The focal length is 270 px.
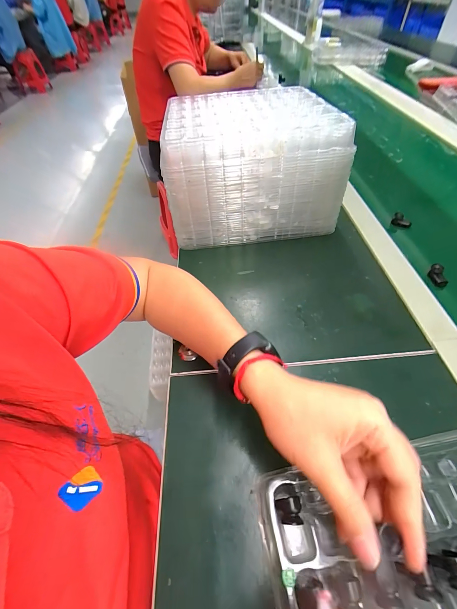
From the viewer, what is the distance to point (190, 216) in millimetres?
403

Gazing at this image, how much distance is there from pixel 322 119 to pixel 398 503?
1.373 ft

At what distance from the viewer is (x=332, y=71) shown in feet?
4.061

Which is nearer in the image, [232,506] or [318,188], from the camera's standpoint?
[232,506]

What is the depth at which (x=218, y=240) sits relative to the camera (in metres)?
0.440

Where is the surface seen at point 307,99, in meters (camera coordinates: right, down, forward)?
(0.130, -0.338, 0.449)

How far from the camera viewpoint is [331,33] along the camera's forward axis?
6.087 ft

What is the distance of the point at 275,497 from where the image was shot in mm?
208

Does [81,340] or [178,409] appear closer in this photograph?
[81,340]

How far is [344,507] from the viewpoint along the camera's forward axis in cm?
16.4

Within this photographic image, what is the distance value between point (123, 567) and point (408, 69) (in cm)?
172.8

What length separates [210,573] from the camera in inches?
8.01

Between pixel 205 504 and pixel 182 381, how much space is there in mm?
114

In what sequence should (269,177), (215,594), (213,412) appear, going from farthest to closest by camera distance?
(269,177) > (213,412) > (215,594)

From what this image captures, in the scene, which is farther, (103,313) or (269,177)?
(269,177)

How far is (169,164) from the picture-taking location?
1.149ft

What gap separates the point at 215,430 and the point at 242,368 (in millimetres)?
91

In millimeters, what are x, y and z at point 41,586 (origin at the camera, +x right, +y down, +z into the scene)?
(-105, 159, 153)

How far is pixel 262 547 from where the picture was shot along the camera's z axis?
0.210 meters

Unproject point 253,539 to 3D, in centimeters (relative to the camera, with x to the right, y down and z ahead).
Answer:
(1.9, 18.4, 21.4)

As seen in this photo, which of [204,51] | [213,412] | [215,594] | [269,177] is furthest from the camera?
[204,51]

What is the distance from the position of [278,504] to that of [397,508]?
8.3cm

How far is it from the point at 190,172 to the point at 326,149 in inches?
7.20
